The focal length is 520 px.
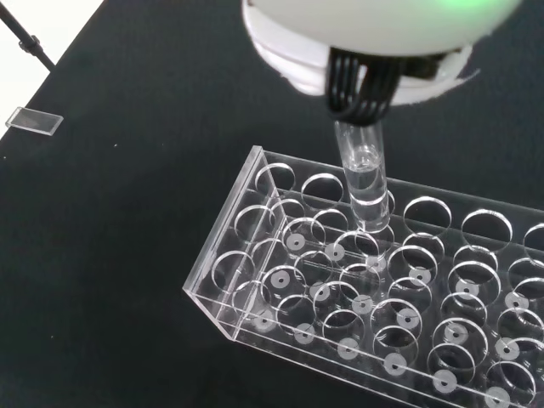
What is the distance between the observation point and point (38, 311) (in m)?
0.317

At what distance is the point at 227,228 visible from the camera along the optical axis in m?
0.237

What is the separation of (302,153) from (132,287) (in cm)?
13.5

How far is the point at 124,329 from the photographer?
299mm

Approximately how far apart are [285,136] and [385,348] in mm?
154

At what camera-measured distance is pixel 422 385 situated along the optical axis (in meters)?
0.249

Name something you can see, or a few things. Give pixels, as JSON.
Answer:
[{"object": "small clear tag", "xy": [35, 121]}, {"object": "tube", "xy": [365, 182]}]

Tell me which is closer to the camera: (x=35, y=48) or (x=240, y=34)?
(x=240, y=34)

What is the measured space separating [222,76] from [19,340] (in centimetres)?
22.4

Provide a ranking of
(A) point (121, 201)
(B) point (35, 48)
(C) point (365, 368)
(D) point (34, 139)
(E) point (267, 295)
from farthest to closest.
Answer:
(B) point (35, 48) → (D) point (34, 139) → (A) point (121, 201) → (E) point (267, 295) → (C) point (365, 368)

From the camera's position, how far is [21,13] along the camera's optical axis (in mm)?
1693

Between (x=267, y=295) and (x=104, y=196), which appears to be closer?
(x=267, y=295)

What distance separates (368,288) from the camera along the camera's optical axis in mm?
276

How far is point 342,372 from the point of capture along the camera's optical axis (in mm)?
261

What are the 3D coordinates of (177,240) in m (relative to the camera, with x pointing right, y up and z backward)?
(-0.061, -0.023, -0.323)

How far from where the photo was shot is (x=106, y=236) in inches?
13.22

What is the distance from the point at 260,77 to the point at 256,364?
0.681 feet

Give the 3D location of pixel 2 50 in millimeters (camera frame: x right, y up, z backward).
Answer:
(-884, 502, -1700)
